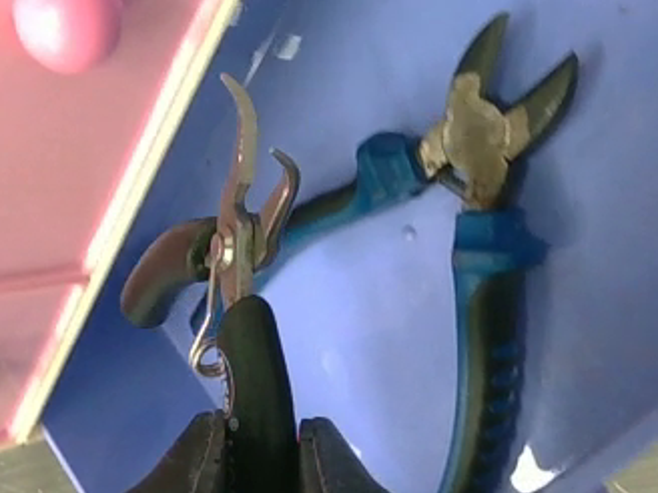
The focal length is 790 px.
Judging by eye, pixel 624,207 is 19.4 cm from the camera.
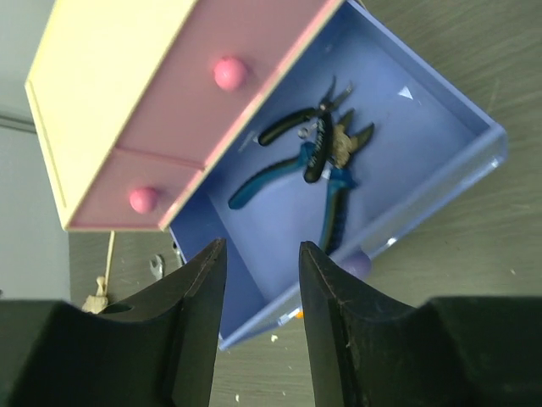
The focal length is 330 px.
Judging by eye, pixel 513,181 is 26.8 cm from the camera.
